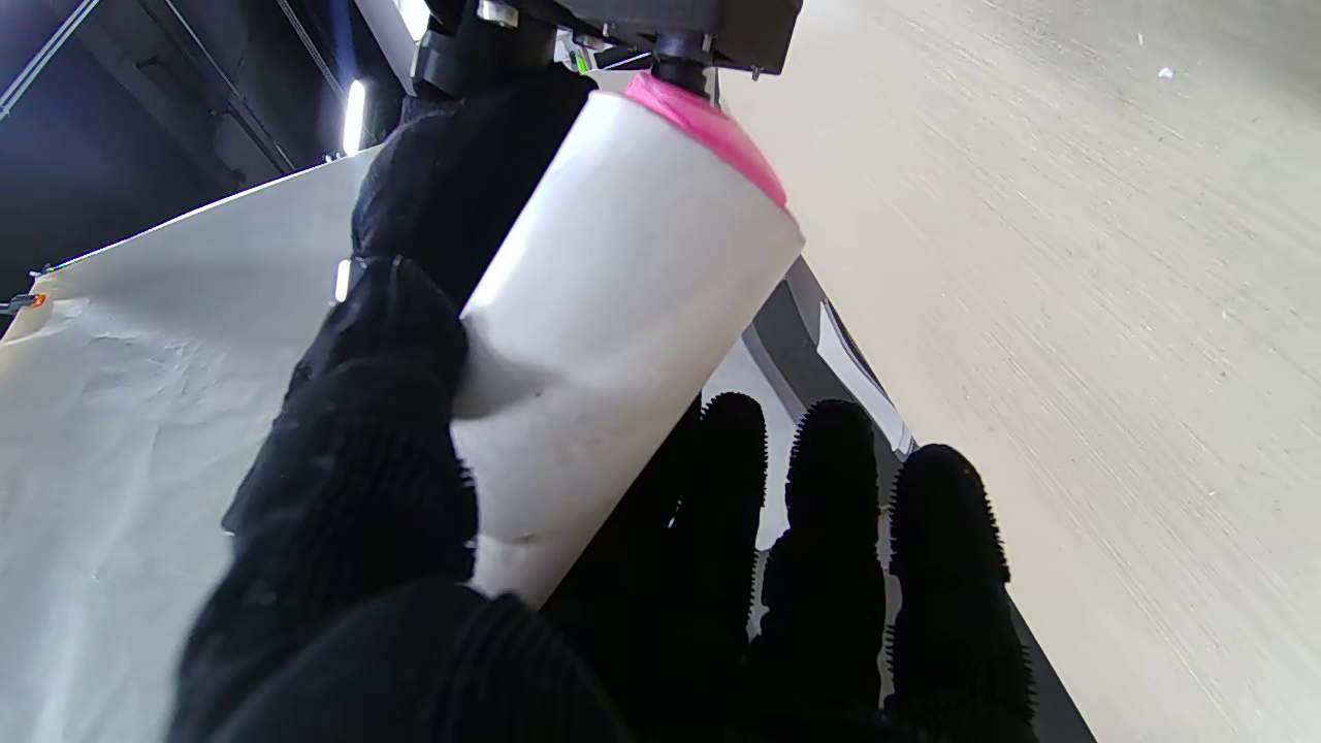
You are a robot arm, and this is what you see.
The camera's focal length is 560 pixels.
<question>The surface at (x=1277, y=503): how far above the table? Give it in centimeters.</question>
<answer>Its height is 0.0 centimeters.</answer>
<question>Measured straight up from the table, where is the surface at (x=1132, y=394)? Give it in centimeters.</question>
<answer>It's 0.0 centimeters up.</answer>
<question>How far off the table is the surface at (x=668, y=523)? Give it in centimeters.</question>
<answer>It's 21.5 centimeters up.</answer>
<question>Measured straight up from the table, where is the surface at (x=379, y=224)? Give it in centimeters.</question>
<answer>It's 26.6 centimeters up.</answer>
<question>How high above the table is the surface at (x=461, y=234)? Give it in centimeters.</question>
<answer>It's 24.6 centimeters up.</answer>
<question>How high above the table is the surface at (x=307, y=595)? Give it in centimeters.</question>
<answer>Its height is 24.8 centimeters.</answer>
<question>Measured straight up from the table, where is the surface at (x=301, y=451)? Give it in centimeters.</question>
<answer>It's 25.0 centimeters up.</answer>
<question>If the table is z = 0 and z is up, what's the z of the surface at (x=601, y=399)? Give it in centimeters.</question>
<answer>It's 21.9 centimeters up.</answer>
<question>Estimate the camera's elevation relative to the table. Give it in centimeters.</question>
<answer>It's 20.9 centimeters up.</answer>
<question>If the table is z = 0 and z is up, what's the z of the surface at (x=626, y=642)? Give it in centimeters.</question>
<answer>Its height is 22.9 centimeters.</answer>
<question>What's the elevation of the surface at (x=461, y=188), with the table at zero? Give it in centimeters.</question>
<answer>It's 24.2 centimeters up.</answer>
